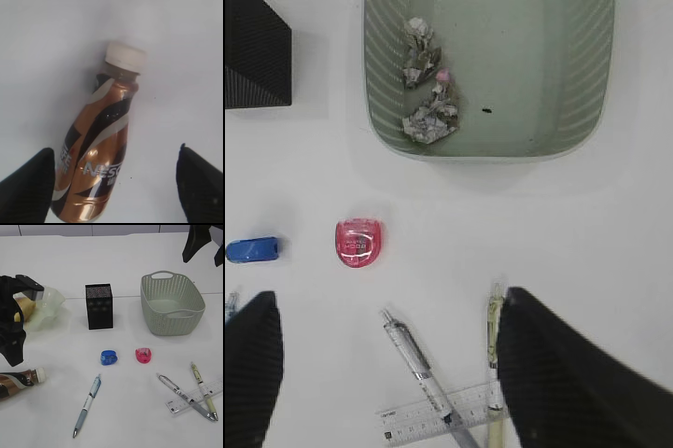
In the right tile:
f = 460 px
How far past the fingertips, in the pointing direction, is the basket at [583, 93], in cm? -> 22 centimetres
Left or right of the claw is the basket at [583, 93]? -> Right
